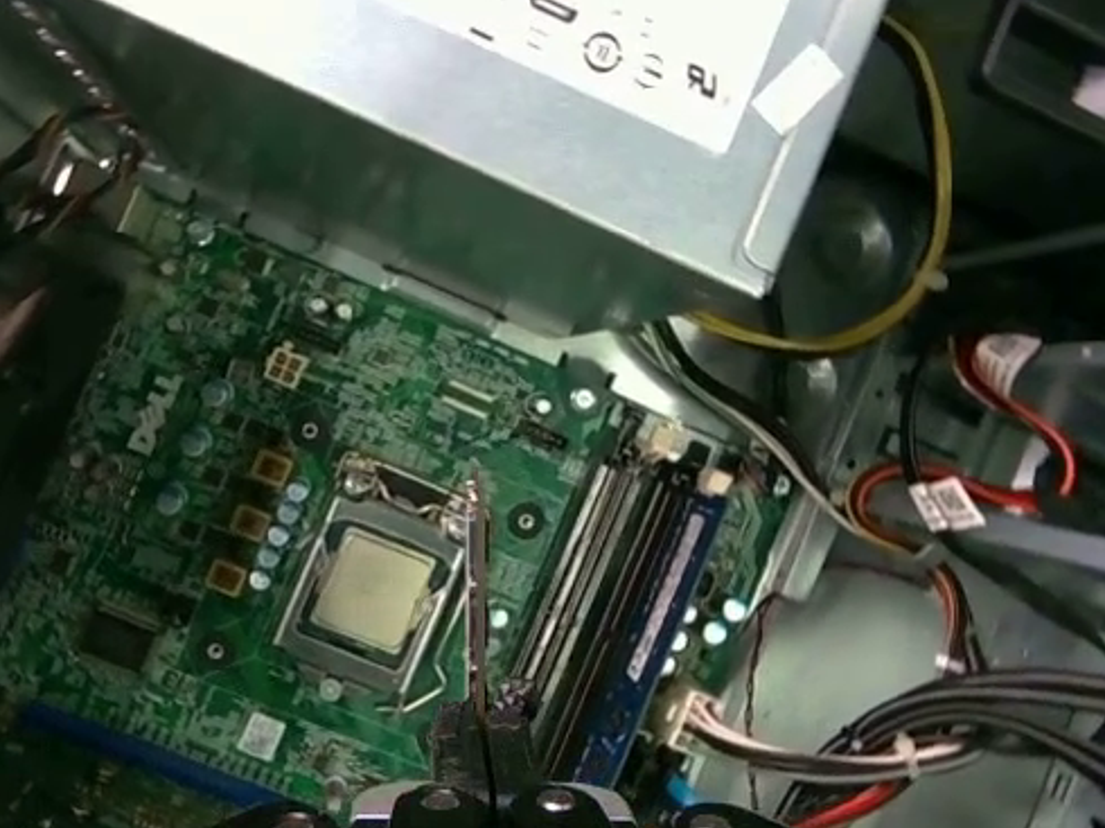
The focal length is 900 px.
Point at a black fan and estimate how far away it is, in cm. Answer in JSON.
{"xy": [19, 332], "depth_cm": 19.1}
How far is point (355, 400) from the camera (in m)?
0.283
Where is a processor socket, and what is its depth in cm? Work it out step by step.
Position in the image: (375, 585)
Opposite edges: (340, 678), (418, 478)
Size in the image = sqrt((418 - 340)^2 + (678 - 478)^2) = 215 px
Real size: about 6.7 cm
Distance = focal length * real size / size in the image = 900 * 6.7 / 215 = 28.0 cm
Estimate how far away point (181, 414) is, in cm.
27.9
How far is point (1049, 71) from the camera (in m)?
0.159
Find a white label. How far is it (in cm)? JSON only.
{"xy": [264, 732], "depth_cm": 28.0}
